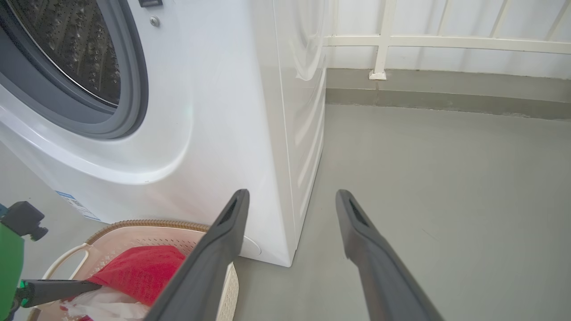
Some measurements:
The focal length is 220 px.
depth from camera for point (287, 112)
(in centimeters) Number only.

27.1

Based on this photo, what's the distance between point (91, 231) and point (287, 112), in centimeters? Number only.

66.3

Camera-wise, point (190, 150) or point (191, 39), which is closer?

point (191, 39)

